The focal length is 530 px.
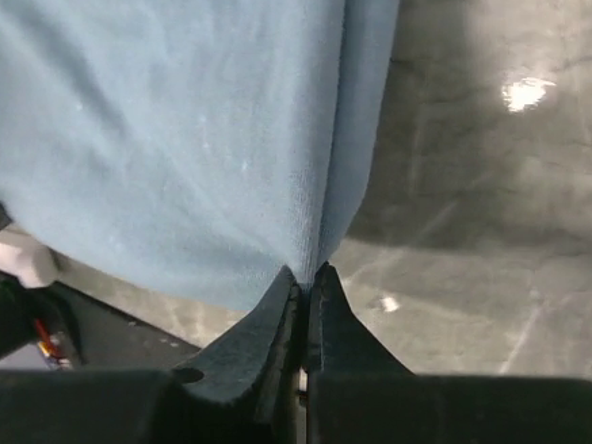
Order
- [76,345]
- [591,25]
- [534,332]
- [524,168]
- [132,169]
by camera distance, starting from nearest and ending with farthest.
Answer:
[591,25] → [524,168] → [534,332] → [132,169] → [76,345]

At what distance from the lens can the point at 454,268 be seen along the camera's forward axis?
17.1cm

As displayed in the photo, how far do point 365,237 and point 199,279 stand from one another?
0.079 m

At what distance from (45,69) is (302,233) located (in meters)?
0.174

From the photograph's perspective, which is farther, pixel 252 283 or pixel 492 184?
pixel 252 283

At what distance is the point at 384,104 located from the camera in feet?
0.530

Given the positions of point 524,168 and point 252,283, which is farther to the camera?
point 252,283

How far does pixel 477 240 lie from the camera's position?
159 mm

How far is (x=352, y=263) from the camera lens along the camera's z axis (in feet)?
0.664

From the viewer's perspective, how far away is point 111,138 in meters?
0.244

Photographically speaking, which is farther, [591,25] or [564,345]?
[564,345]

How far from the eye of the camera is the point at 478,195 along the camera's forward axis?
6.01 inches

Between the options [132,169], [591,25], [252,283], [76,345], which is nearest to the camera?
[591,25]

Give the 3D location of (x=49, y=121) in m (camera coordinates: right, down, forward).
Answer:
(-0.122, -0.050, 0.269)

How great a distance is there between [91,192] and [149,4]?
9.9 centimetres

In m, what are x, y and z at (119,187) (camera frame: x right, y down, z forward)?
(-0.080, -0.016, 0.248)

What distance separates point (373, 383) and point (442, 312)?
0.515 ft

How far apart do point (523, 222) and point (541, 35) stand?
0.168 ft

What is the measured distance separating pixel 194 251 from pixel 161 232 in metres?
0.020

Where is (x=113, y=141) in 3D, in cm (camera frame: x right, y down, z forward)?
(-8.2, -3.6, 24.4)

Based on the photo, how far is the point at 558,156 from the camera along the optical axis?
0.433ft

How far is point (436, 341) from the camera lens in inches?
7.48

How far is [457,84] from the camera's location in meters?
0.142
